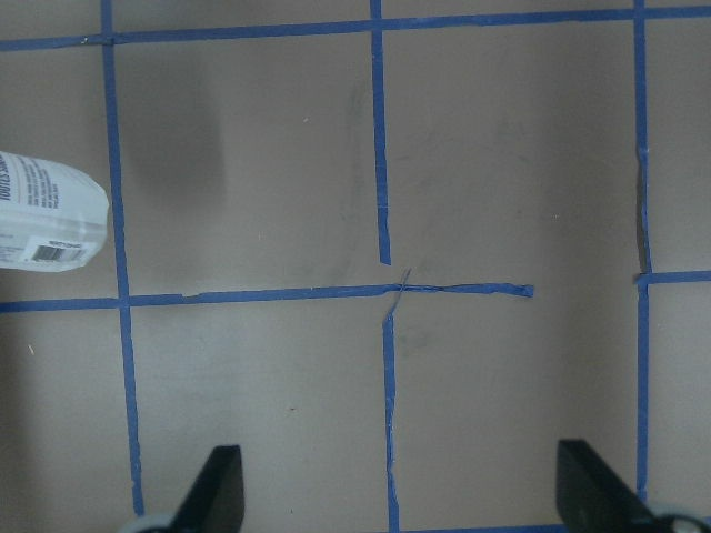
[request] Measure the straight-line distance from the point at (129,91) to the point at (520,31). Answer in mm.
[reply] 357 mm
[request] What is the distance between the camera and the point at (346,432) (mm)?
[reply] 492 mm
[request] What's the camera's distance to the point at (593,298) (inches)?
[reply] 19.0 in
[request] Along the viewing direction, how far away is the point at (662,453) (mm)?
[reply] 493 mm
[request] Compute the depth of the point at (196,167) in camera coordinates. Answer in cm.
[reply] 47.3 cm
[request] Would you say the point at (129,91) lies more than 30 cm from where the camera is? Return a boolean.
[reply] true
